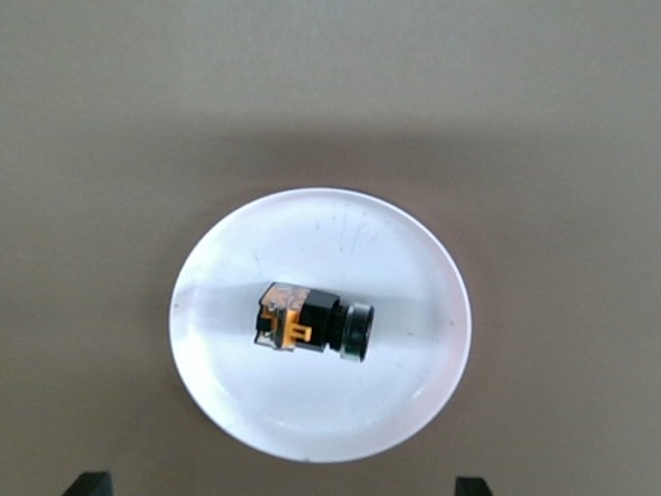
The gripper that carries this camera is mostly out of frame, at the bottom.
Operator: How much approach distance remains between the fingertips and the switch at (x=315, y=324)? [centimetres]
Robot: Close to 17.5 cm.
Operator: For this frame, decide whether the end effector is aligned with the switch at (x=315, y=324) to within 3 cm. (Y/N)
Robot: Y
